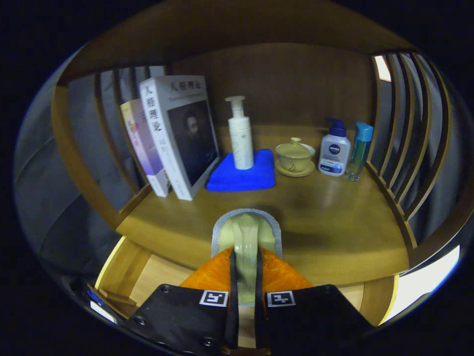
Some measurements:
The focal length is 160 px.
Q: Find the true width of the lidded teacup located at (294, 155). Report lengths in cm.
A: 7.1 centimeters.
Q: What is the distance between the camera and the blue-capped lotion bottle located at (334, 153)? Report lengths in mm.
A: 285 millimeters.
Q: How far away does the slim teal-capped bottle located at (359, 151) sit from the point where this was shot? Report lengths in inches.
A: 9.9 inches.
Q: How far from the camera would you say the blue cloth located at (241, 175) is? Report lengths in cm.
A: 31.7 centimeters.
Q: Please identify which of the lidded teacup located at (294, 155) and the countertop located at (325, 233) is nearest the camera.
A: The countertop.
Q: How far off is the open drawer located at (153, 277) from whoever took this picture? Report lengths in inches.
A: 9.9 inches.
